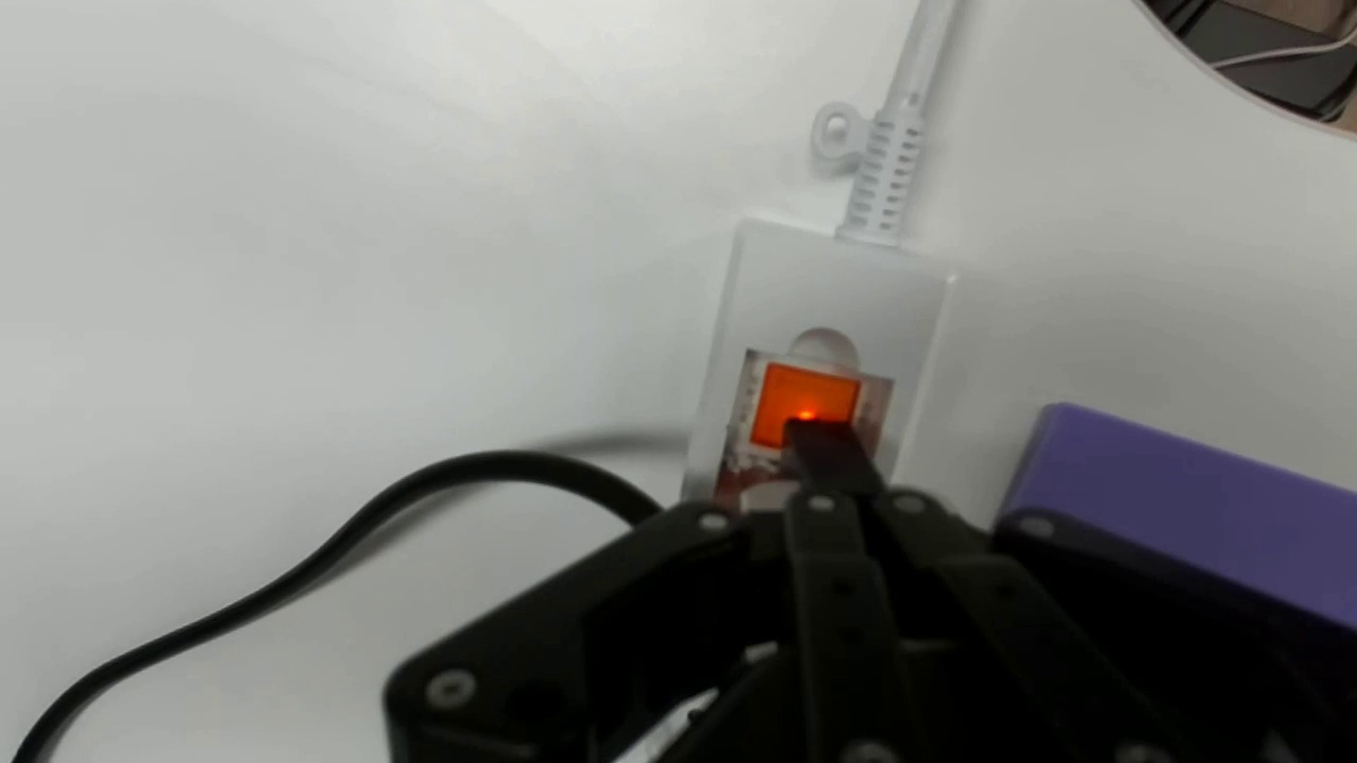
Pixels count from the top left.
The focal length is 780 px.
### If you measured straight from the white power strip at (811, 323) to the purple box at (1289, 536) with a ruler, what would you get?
about 15.0 cm

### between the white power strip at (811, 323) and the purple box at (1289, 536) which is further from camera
the purple box

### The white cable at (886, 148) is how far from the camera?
about 17.4 cm

